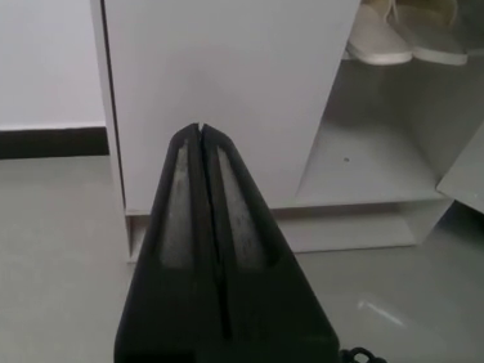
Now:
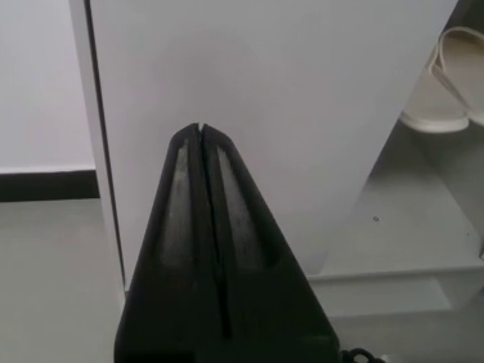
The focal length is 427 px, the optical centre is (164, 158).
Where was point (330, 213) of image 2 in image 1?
[298, 134]
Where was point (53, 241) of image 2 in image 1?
[62, 189]
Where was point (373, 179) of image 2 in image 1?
[345, 128]
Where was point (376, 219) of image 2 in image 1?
[346, 159]
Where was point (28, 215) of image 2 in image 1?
[39, 168]
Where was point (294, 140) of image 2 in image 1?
[264, 63]
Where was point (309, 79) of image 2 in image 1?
[273, 6]
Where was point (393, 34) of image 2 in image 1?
out of view
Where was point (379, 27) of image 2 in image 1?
out of view
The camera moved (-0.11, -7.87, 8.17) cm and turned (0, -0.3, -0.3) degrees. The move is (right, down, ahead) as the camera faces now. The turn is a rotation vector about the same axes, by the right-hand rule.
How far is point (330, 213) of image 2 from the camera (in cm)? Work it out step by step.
In image 1: (298, 134)
Lens distortion: small
With the camera's turn undone = (298, 134) rotated by (0, 0.3, 0.3) degrees = (301, 135)
Shift in y = 135 - 213 = -78 px
Pixels from centre = 135 - 158 = -23 px
Depth = (focal length * move down - pixels from centre * move ahead) / shift = (427 * (-7.87) - (-23) * 8.17) / (-78) = (-3360.49 - (-187.91)) / (-78) = -3172.58 / (-78) = 40.7 cm
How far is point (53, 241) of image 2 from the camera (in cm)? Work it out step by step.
In image 1: (62, 189)
Lens distortion: small
With the camera's turn undone = (62, 189) rotated by (0, 0.3, 0.3) degrees = (64, 188)
Shift in y = 188 - 241 = -53 px
Pixels from centre = 188 - 158 = 30 px
Depth = (focal length * move down - pixels from centre * move ahead) / shift = (427 * (-7.87) - 30 * 8.17) / (-53) = (-3360.49 - 245.1) / (-53) = -3605.59 / (-53) = 68.0 cm
